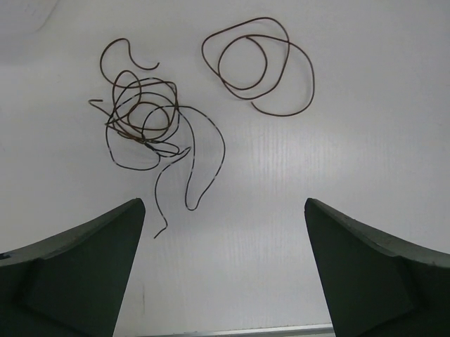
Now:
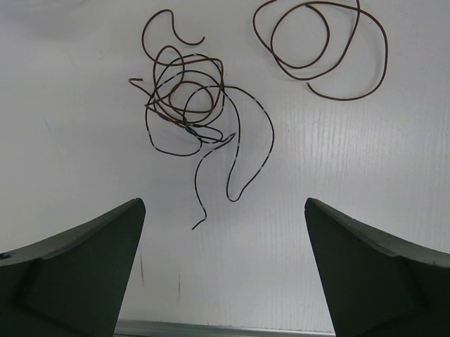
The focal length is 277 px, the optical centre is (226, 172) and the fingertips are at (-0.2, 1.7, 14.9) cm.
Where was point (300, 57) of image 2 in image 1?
[243, 80]
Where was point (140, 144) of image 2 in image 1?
[101, 161]
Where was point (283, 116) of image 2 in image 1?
[233, 131]
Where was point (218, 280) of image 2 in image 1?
[181, 287]
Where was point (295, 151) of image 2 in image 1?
[245, 161]
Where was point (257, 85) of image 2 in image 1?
[208, 104]
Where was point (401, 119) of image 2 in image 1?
[331, 131]
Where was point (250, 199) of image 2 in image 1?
[207, 207]
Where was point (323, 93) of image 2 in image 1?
[265, 110]
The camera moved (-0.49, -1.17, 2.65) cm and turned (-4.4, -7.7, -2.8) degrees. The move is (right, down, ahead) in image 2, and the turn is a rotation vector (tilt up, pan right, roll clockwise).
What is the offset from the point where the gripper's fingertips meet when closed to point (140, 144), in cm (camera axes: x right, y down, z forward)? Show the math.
Match in image 1: (101, 161)
Lens distortion: small
With the camera's turn undone = (101, 161) rotated by (4.4, 7.7, 2.8) degrees = (144, 136)
Parallax in y = 136 − 144 = -8 px, too small to triangulate
Depth ≈ 27.3 cm
Right of the camera = (x − centre x) × depth ÷ focal length = (140 − 226) × 27.3 ÷ 277 = -8.5 cm
Down from the camera = (y − centre y) × depth ÷ focal length = (144 − 172) × 27.3 ÷ 277 = -2.8 cm
Offset = (right, down, depth) − fingertips = (-8.5, -2.8, 27.3) − (-0.2, 1.7, 14.9) = (-8.3, -4.5, 12.4) cm
Between the fingers? no
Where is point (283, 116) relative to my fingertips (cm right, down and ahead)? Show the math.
Match in image 1: (233, 131)
Lens distortion: small
With the camera's turn undone = (233, 131) rotated by (4.4, 7.7, 2.8) degrees = (274, 110)
Parallax in x = 274 − 283 = -9 px, too small to triangulate
Depth ≈ 25.5 cm
Right of the camera ≈ 5.3 cm
Down from the camera ≈ -5.3 cm
Offset = (right, down, depth) − fingertips = (5.3, -5.3, 25.5) − (-0.2, 1.7, 14.9) = (5.5, -7.0, 10.6) cm
Between the fingers? no
